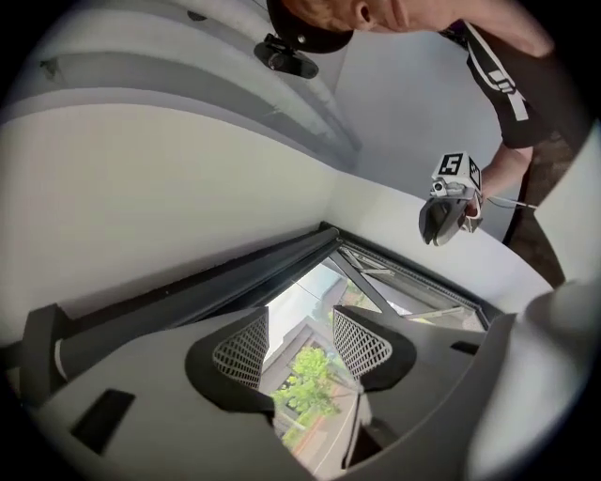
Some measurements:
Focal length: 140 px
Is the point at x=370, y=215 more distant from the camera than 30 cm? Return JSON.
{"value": true}
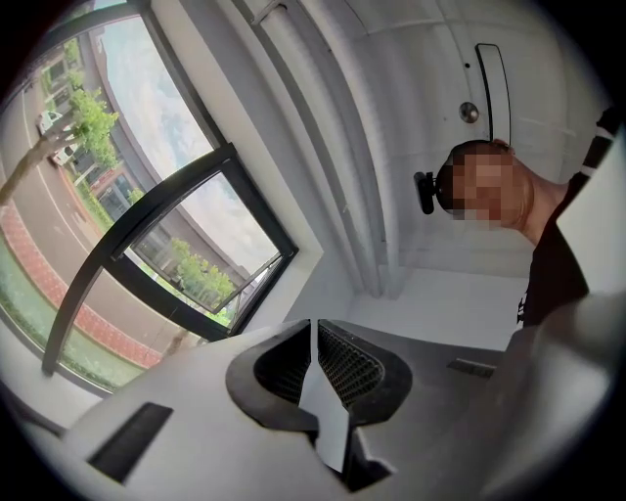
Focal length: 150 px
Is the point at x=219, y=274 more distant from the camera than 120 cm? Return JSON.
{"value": false}
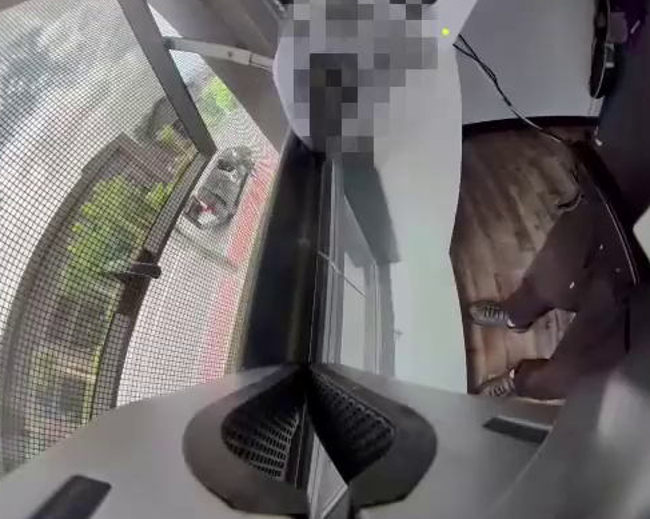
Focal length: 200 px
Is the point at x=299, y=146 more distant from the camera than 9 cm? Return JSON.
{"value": true}
